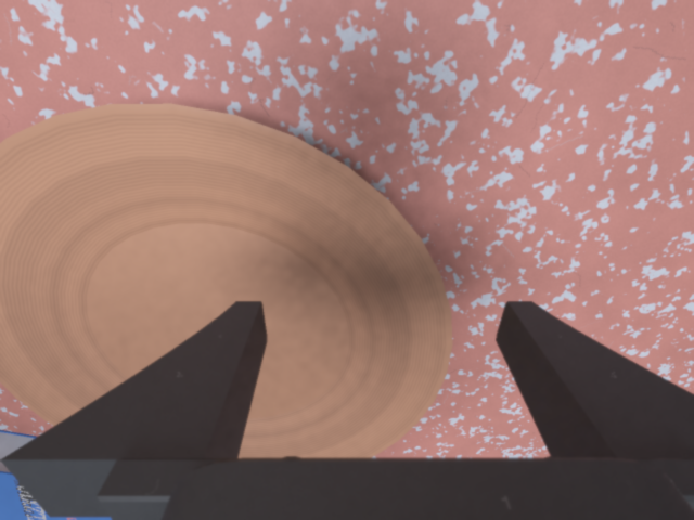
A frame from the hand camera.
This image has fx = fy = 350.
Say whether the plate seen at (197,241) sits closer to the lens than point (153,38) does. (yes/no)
No
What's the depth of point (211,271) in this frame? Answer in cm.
Somewhere near 17.4cm.
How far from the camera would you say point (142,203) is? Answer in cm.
About 15.1cm from the camera.
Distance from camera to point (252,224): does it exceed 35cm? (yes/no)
No
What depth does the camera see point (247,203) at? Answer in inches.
I'd estimate 5.9in.
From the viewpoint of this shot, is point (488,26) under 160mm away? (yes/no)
Yes
